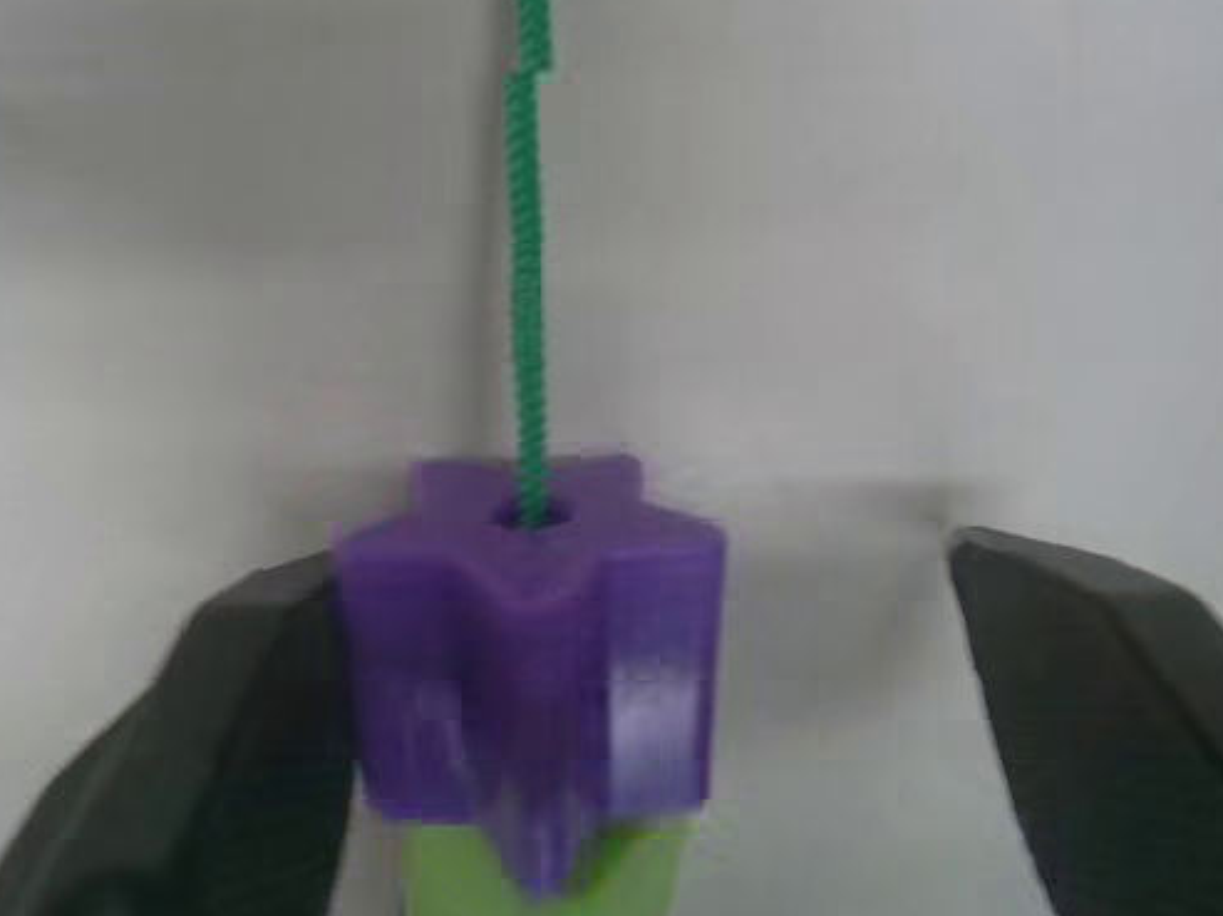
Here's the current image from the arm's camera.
Edge to edge, the purple block at (527, 666) spans 3.1 centimetres.
The purple block at (527, 666) is at a depth of 7.7 centimetres.
